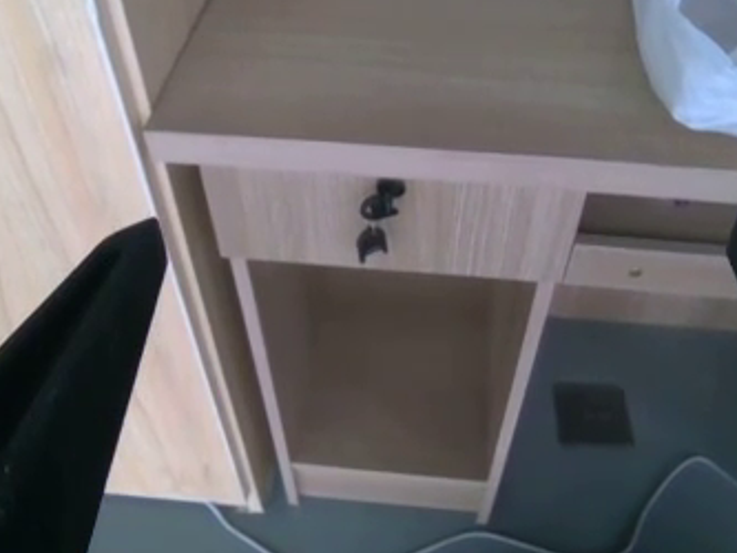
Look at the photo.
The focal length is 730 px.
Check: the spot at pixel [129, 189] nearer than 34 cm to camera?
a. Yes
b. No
b. No
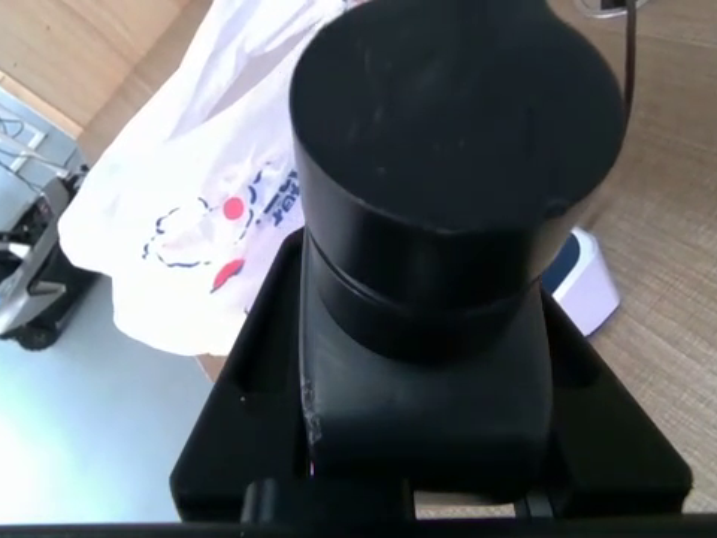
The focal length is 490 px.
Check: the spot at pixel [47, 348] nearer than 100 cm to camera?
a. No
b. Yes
a. No
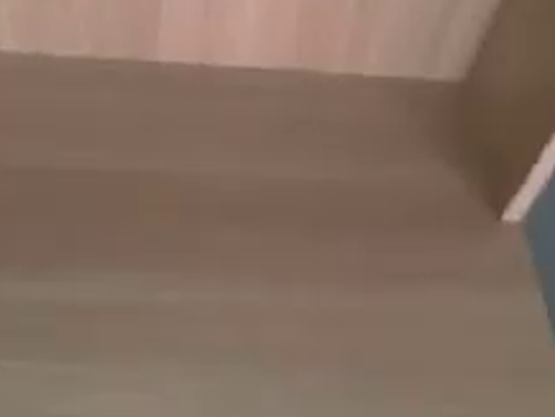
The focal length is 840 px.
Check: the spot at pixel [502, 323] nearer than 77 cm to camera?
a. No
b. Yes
b. Yes
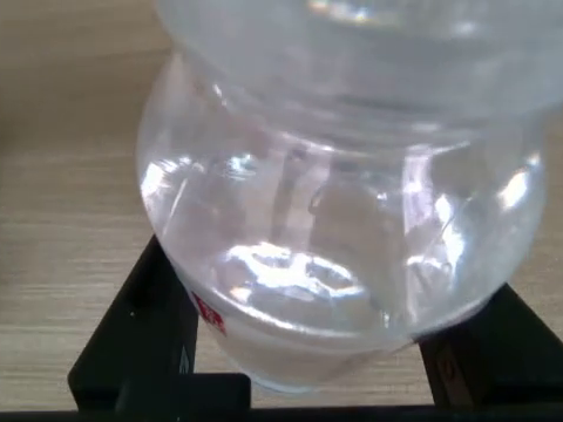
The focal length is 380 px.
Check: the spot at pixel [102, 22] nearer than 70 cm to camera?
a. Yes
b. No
a. Yes
